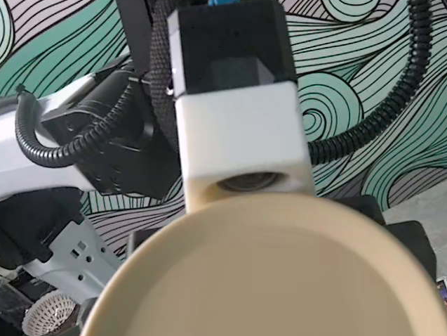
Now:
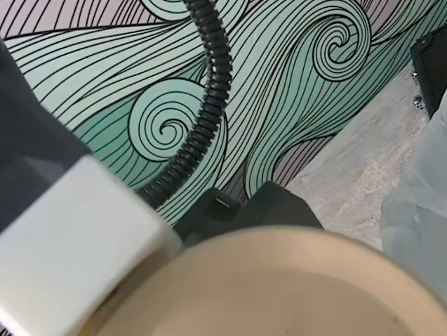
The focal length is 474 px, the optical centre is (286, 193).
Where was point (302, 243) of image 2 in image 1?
moved
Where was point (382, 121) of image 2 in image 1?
out of view
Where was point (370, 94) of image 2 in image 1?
out of view
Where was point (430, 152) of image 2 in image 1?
out of view
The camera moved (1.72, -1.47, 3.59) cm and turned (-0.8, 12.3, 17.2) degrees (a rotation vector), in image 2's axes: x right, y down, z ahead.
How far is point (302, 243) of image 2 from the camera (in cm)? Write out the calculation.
In image 1: it moved, so can't triangulate
Depth ~ 9.0 cm
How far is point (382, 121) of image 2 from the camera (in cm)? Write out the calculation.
In image 1: out of view, so can't triangulate
Depth ~ 75.3 cm
